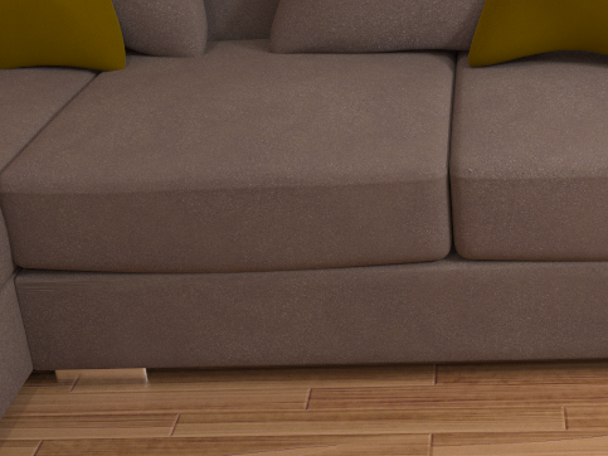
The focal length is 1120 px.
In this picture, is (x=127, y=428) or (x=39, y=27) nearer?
(x=127, y=428)

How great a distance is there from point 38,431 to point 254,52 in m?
1.16

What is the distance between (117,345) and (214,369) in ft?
0.78

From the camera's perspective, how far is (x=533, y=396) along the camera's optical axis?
249 centimetres

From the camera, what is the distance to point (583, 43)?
8.72ft

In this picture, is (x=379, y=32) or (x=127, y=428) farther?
(x=379, y=32)

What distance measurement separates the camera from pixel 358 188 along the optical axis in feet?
7.79

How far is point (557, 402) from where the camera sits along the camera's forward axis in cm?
246

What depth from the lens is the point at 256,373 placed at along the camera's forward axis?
270 cm

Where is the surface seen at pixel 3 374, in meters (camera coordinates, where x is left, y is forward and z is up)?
(0.66, 2.57, -0.32)

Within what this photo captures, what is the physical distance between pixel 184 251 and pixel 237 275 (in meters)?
0.13

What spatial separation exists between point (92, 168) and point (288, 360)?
622 millimetres

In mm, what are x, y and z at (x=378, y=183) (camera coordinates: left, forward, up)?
(-157, 2364, 95)

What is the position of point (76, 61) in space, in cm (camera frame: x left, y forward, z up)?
(62, 311, 46)

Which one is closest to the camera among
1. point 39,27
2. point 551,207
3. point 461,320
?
point 551,207

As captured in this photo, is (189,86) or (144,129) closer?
(144,129)

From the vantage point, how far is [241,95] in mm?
2723

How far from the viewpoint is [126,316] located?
2.62 m

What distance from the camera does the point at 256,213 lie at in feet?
7.99

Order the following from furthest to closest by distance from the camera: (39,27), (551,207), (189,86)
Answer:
(39,27) → (189,86) → (551,207)

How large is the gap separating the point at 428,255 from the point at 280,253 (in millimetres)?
325

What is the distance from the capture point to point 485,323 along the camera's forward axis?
2490 millimetres

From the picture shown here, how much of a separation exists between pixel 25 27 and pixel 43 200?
0.77 meters
